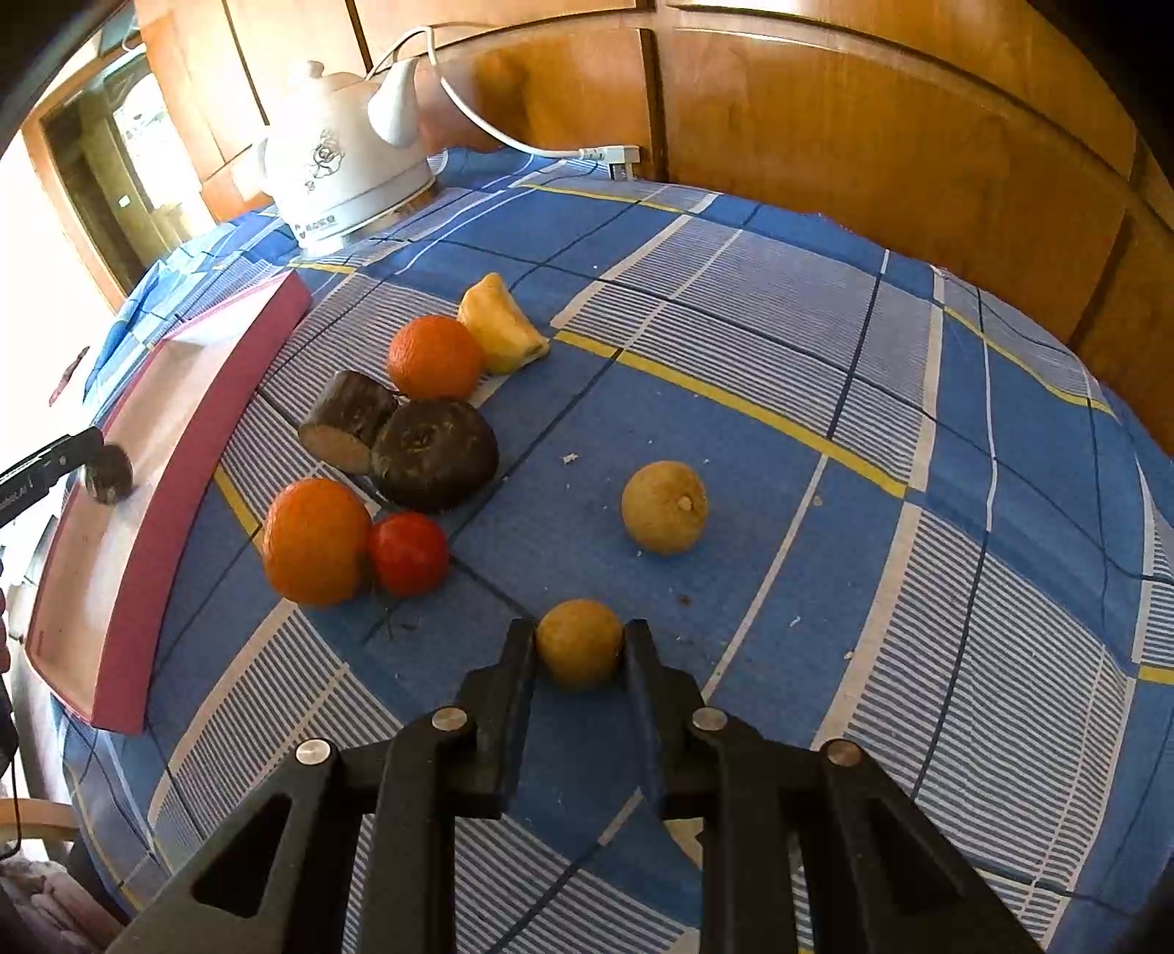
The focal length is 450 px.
**If y grows downward from the top of the photo, does the dark brown round fruit near [434, 452] have a bigger y than the small pale yellow fruit near [580, 634]? Format: JSON**
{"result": "no"}

**If the white ceramic kettle were pushed sideways until it fit snugly against the small pale yellow fruit near [580, 634], which way would it travel in the photo, left or right? Format: JSON**
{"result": "right"}

**Is `depth(the white ceramic kettle) - depth(the dark brown round fruit near [434, 452])` positive or negative? Format: JSON**
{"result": "positive"}

**Would the dark brown round fruit near [434, 452] need a longer hook than the white ceramic kettle to pull it in to the camera? Format: JSON**
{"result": "no"}

**Hauling the white ceramic kettle over to the small pale yellow fruit near [580, 634], which side of the white ceramic kettle is the leading side, right or left? Format: JSON**
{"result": "right"}

**If the gripper ignored the item closer to the image's top edge, which of the white ceramic kettle or the small pale yellow fruit near [580, 634] would it pick? Format: JSON**
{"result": "the small pale yellow fruit"}

